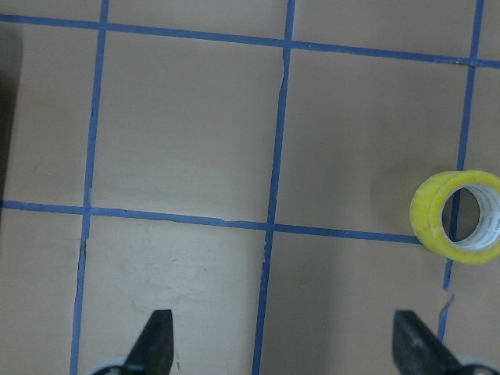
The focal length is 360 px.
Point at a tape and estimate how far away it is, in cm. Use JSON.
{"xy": [480, 248], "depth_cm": 44.0}
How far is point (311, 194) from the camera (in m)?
0.48
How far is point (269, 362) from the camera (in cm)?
48.3
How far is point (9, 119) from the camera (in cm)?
47.0
